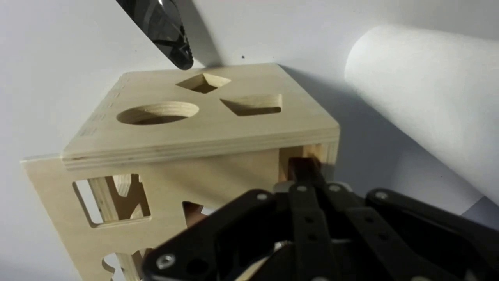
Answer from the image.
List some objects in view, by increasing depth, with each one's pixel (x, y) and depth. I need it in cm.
wooden shape sorter box: [159, 141]; 14.0 cm
white paper roll: [441, 89]; 18.0 cm

